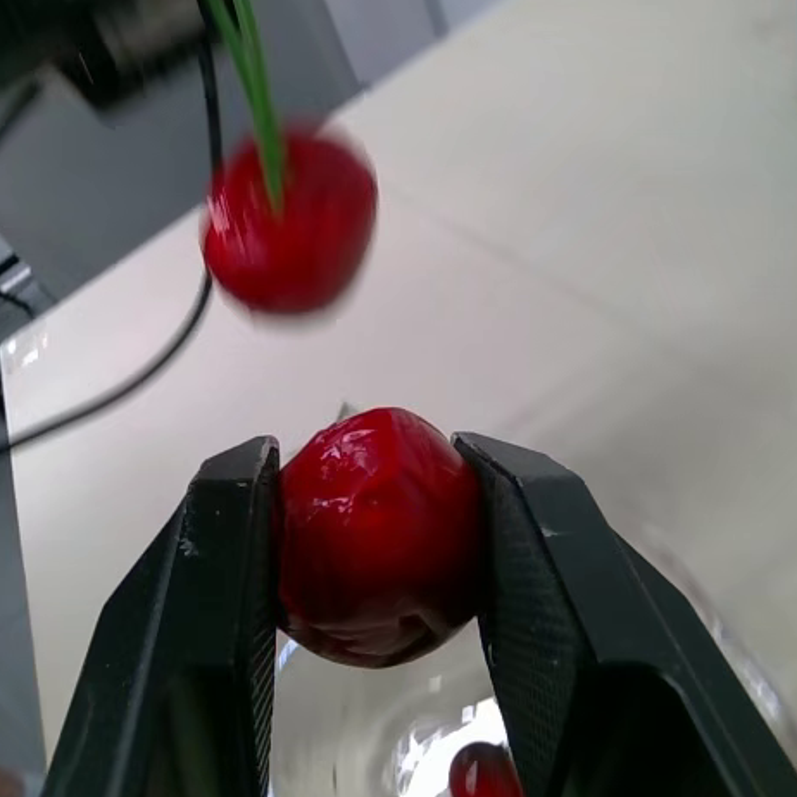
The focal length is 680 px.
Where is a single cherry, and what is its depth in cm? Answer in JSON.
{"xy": [375, 535], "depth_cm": 7.8}
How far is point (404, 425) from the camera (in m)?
0.087
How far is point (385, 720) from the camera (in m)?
0.277
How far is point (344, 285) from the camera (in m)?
0.103
